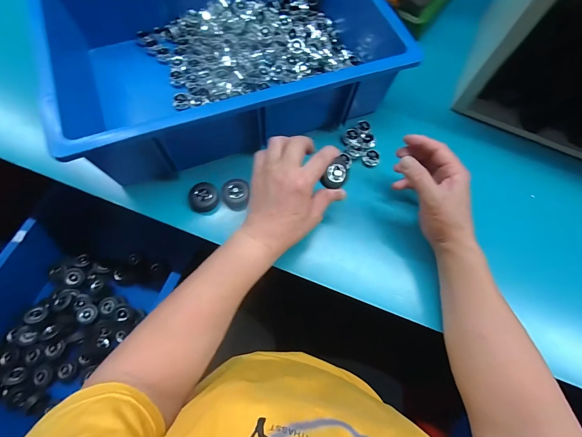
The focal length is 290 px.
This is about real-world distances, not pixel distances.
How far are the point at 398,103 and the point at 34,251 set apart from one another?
707 millimetres

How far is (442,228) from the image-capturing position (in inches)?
12.61

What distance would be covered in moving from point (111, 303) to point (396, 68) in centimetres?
62.2

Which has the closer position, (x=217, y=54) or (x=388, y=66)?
(x=388, y=66)

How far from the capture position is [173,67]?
464 millimetres

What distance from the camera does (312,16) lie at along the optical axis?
20.71 inches

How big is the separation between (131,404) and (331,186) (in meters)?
0.277

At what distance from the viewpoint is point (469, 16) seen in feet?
1.975

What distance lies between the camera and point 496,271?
0.776 metres

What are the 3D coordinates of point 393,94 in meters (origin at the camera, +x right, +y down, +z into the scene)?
(0.165, -0.199, 0.464)

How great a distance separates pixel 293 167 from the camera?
0.313 metres

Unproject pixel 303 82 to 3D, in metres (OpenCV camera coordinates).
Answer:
(0.017, -0.182, 0.387)

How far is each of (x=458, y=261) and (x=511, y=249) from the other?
55.2 cm

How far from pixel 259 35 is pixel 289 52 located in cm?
6.3

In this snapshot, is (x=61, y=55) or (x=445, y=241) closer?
(x=445, y=241)

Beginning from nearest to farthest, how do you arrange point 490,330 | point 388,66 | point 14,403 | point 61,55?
point 490,330 → point 388,66 → point 61,55 → point 14,403

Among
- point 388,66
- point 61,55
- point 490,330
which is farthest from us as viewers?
point 61,55

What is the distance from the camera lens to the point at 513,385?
0.279 meters

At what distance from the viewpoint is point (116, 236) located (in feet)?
1.896

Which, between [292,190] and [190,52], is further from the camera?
[190,52]

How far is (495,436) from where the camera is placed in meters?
0.274

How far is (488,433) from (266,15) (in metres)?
0.648

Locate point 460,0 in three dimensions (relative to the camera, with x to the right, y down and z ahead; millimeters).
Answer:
(361, -463, 615)
